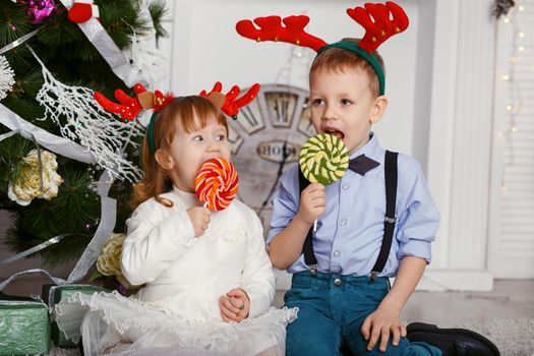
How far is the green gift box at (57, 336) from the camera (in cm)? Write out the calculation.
Edge pixels: (42, 290), (107, 290)
Actual size ≈ 18.5 cm
Size in the image = 107 - 42 = 65 px
Focal length ≈ 720 px
Depth = focal length · actual size / size in the image = 720 · 18.5 / 65 = 204.9 cm
